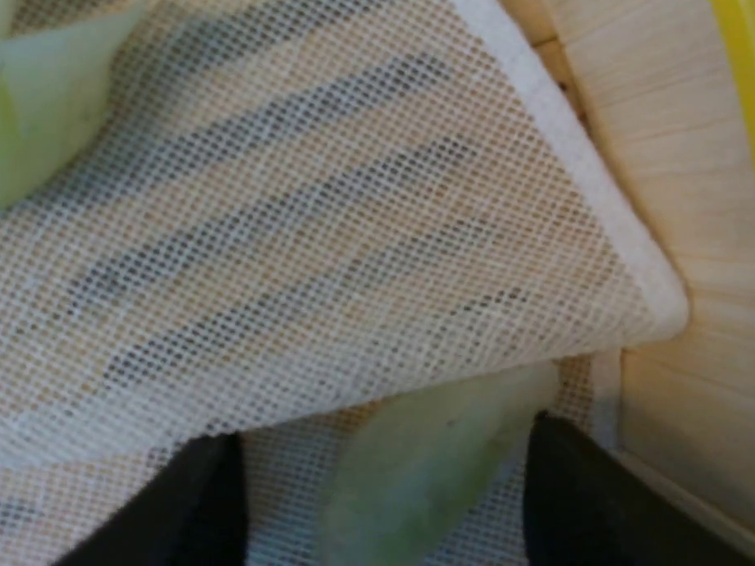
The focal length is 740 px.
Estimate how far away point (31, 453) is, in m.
0.111
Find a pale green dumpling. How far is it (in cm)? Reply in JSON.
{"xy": [423, 459], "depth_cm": 11.5}
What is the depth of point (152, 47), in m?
0.111
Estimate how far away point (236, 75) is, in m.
0.113
